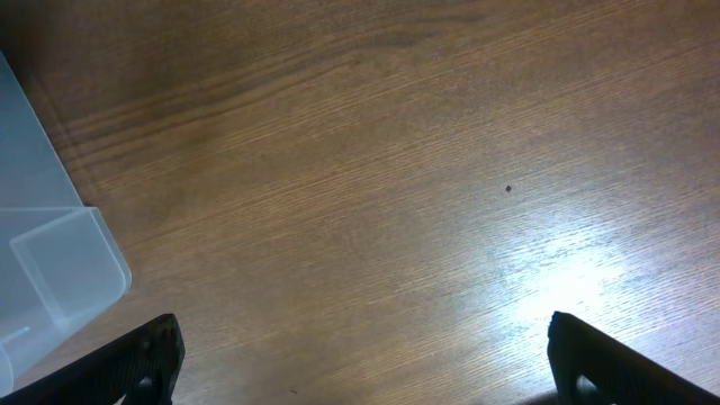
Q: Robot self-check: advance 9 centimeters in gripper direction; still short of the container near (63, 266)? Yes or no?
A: Yes
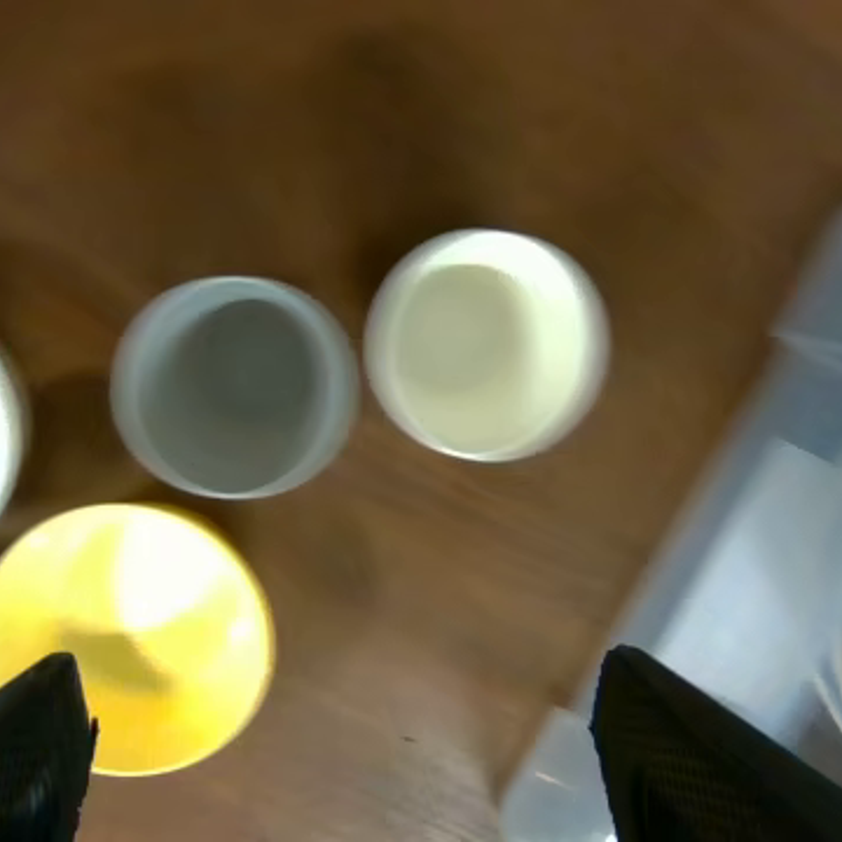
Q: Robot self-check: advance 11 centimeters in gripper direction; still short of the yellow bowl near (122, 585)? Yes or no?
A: Yes
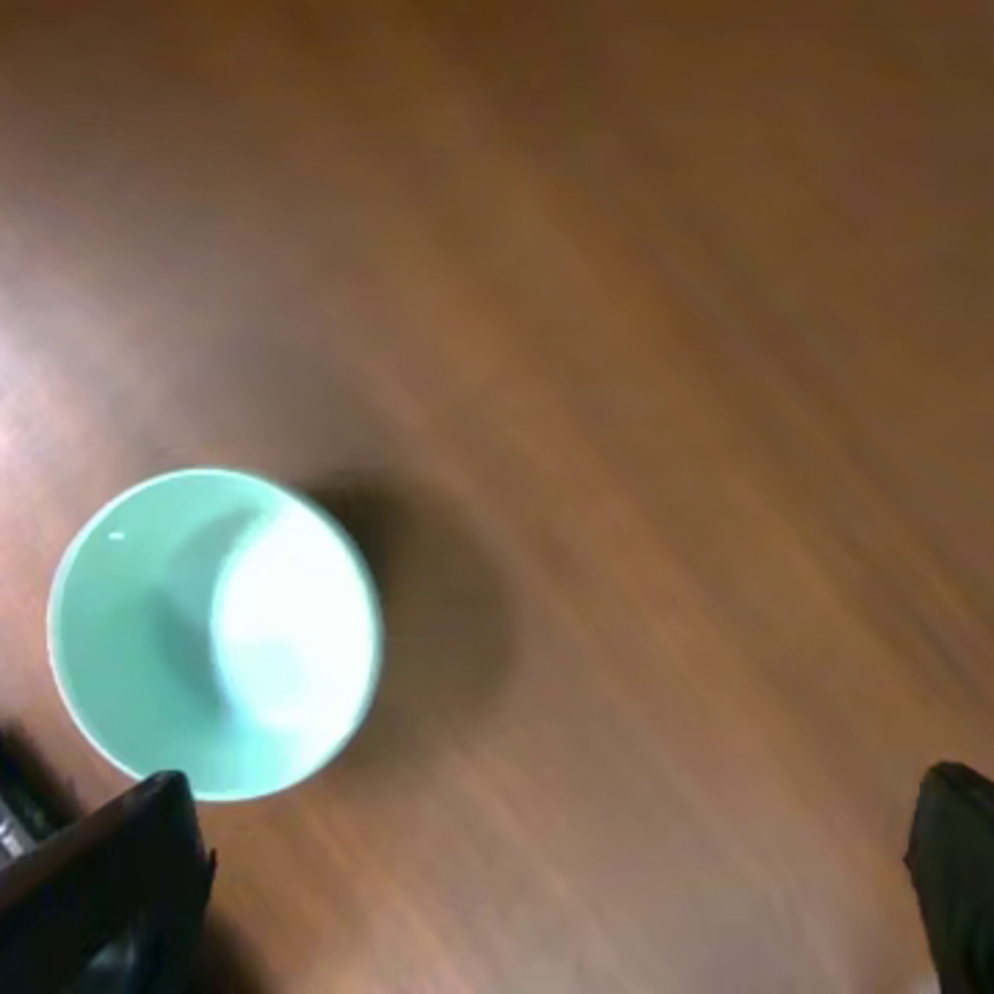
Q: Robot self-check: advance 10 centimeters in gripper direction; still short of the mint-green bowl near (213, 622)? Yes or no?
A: Yes
